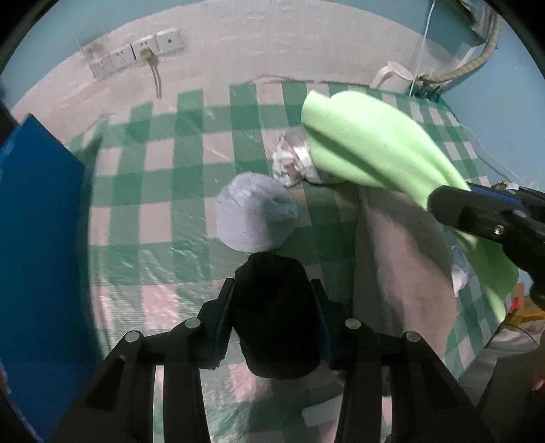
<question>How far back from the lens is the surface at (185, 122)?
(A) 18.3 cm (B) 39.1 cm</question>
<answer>(A)</answer>
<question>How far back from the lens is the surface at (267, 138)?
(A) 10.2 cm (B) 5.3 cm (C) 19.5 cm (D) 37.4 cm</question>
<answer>(C)</answer>
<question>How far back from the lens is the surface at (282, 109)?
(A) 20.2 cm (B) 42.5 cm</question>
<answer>(A)</answer>
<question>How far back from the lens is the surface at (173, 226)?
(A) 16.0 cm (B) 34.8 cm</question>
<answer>(A)</answer>
